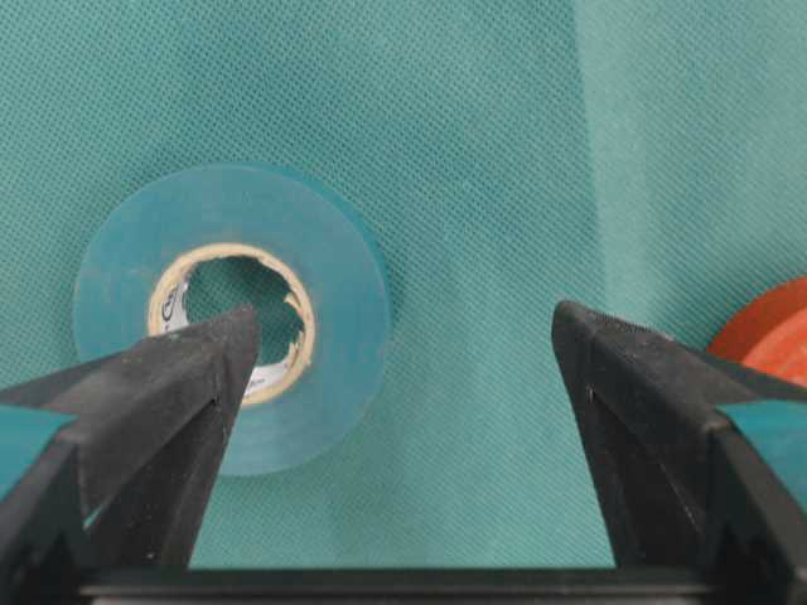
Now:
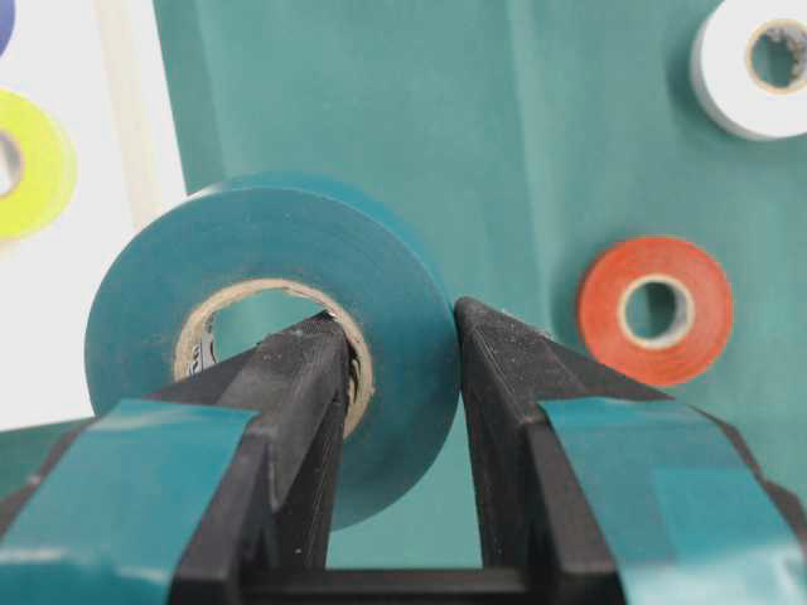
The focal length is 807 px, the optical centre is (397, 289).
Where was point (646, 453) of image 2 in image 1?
on the gripper
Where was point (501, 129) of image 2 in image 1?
[528, 42]
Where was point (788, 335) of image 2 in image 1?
out of view
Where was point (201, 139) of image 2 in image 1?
out of view
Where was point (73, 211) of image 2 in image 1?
out of view
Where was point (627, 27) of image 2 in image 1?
out of view
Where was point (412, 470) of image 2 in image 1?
moved
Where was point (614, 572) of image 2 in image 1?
on the gripper
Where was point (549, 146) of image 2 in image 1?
[634, 78]
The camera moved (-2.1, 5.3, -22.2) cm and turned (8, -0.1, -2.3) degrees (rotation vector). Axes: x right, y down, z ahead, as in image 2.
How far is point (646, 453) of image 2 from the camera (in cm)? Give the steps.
Match in image 1: it moves with the camera, so can't triangulate
Depth by eye ≈ 8.7 cm
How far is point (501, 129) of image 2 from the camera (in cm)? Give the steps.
Match in image 1: (528, 42)
Lens distortion: small
With the camera's turn undone = (528, 42) rotated by (-8, 0.1, 2.3) degrees = (533, 166)
Disparity in y = 166 − 129 = 37 px
Pixels from centre = 166 − 289 = -123 px
Depth = (focal length × move down − pixels from centre × move ahead) / disparity = (807 × 5.3 − (-123) × (-22.2)) / 37 = (4277.1 − 2730.6) / 37 = 1546.5 / 37 = 41.8 cm
